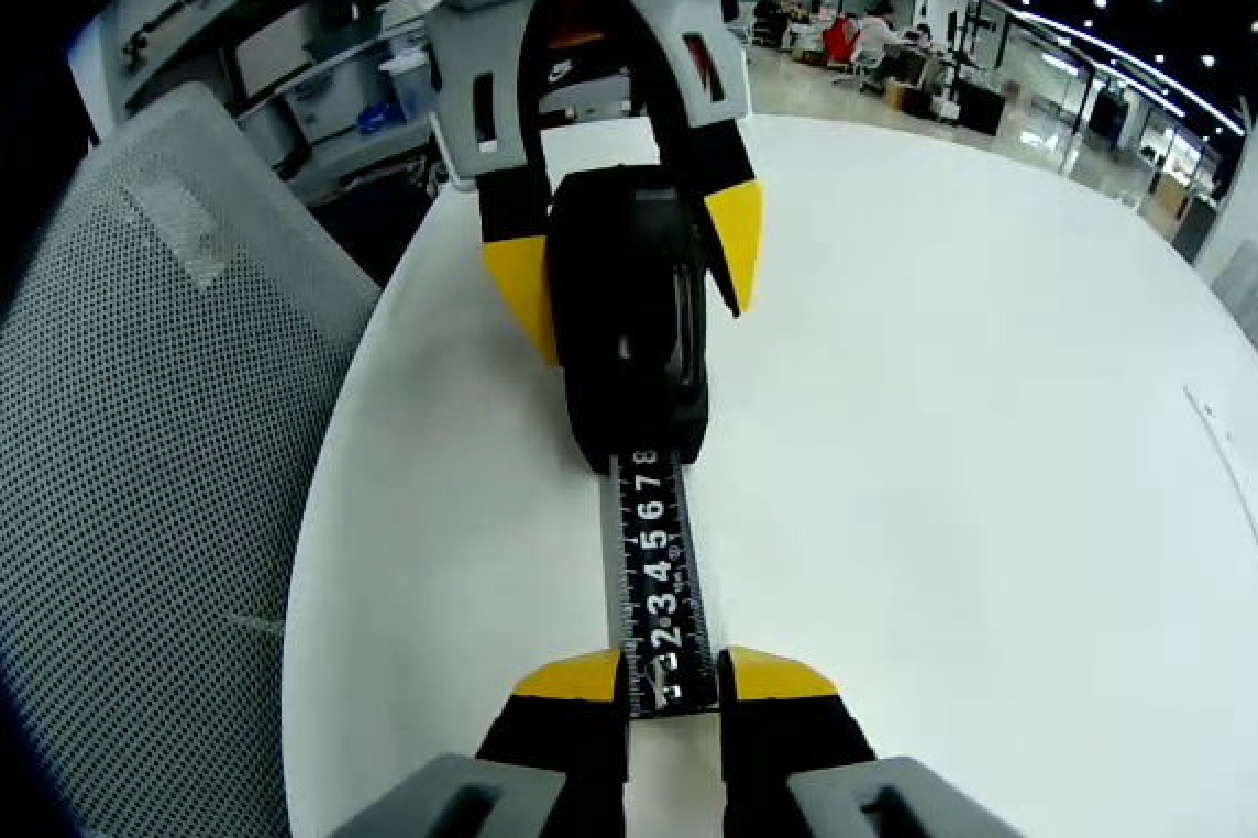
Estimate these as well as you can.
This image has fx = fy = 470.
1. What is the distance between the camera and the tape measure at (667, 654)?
0.114 m
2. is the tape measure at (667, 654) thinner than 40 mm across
yes
